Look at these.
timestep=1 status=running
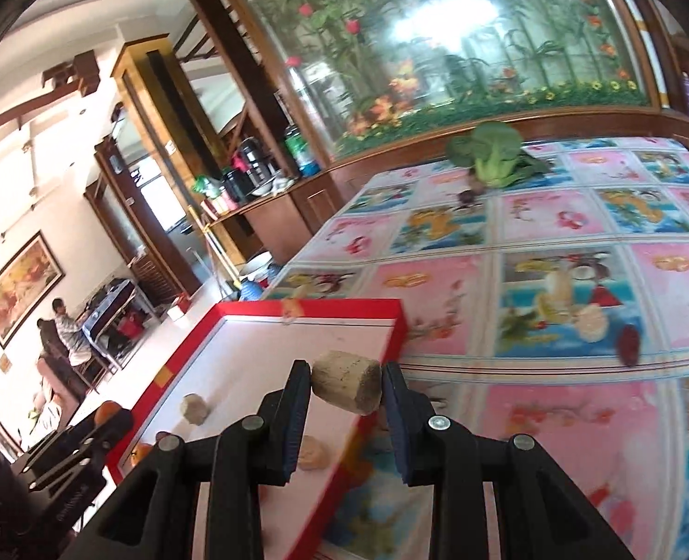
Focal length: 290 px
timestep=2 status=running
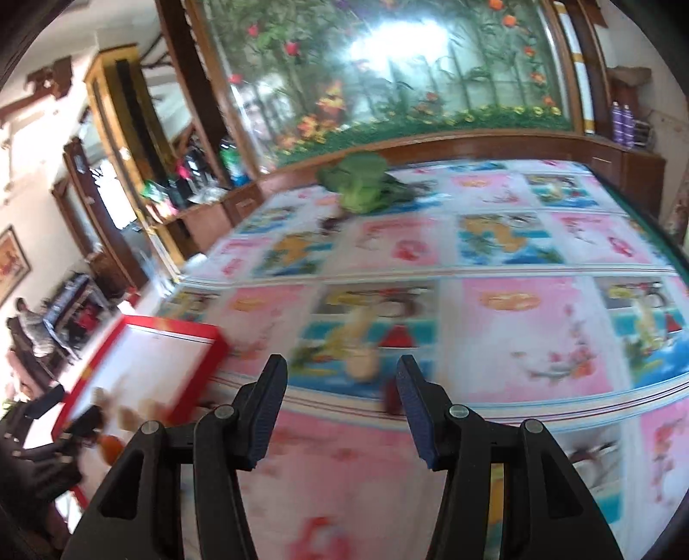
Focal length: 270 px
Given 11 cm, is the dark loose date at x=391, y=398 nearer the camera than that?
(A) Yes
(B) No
B
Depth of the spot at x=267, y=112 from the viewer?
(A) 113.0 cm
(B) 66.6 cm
A
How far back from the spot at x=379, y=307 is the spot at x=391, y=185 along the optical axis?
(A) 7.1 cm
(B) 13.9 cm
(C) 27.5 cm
B
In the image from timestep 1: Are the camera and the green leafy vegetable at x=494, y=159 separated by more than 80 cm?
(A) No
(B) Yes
A
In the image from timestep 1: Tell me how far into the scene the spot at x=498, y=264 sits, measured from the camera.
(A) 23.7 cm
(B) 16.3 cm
A
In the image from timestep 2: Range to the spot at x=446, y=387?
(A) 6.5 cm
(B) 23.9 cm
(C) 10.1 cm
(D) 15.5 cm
D
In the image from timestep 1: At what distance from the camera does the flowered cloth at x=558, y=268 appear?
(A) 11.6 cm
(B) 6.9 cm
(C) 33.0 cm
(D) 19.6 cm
D
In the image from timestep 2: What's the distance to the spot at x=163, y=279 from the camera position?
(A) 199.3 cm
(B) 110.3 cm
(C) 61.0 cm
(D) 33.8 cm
A
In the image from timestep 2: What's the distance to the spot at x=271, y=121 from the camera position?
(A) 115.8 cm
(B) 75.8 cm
A
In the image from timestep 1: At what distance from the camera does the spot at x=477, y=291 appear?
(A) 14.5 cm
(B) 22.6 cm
B
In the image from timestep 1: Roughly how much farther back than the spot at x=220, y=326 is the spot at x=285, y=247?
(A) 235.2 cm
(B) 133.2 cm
B
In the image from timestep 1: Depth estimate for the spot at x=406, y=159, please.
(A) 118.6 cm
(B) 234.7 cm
A
